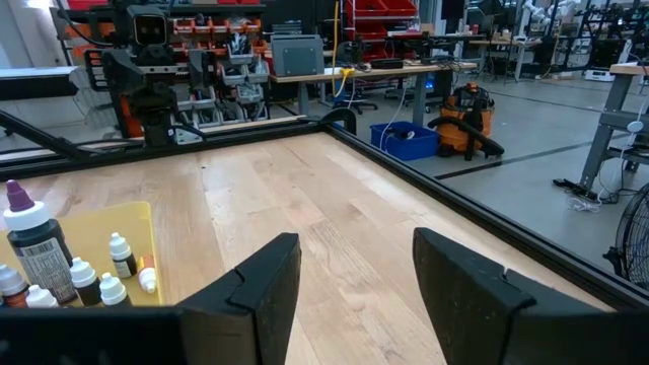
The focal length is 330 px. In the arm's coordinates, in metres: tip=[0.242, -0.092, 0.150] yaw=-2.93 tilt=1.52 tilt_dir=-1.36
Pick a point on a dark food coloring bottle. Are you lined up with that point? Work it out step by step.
Dark food coloring bottle: pixel (37, 239)
Where the gripper would land, going straight down: below the image
Gap right in the image ≈ -0.252 m
Gap up in the image ≈ 0.135 m
Image right, in the arm's axes = (cos(yaw), sin(yaw)) = (cos(-2.93), sin(-2.93)) = (-0.978, -0.210)
Image up, in the arm's axes = (-sin(yaw), cos(yaw)) = (0.210, -0.978)
Move = gap right × image right + gap up × image up = -0.252 × (-0.978, -0.210) + 0.135 × (0.210, -0.978) = (0.275, -0.079) m
Target = tip + move = (0.242, -0.092) + (0.275, -0.079) = (0.517, -0.171) m
Length of the move = √(0.275² + (-0.079)²) = 0.286 m
Lined up (within 0.02 m)? 0.286 ≥ 0.02, so no
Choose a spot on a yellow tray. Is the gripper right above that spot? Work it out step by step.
Yellow tray: pixel (125, 218)
Where the gripper would land, going straight down: below the image
Gap right in the image ≈ -0.221 m
Gap up in the image ≈ 0.203 m
Image right, in the arm's axes = (cos(yaw), sin(yaw)) = (cos(-2.93), sin(-2.93)) = (-0.978, -0.210)
Image up, in the arm's axes = (-sin(yaw), cos(yaw)) = (0.210, -0.978)
Move = gap right × image right + gap up × image up = -0.221 × (-0.978, -0.210) + 0.203 × (0.210, -0.978) = (0.259, -0.152) m
Target = tip + move = (0.242, -0.092) + (0.259, -0.152) = (0.501, -0.244) m
Length of the move = √(0.259² + (-0.152)²) = 0.300 m
Lined up (within 0.02 m)? 0.300 ≥ 0.02, so no
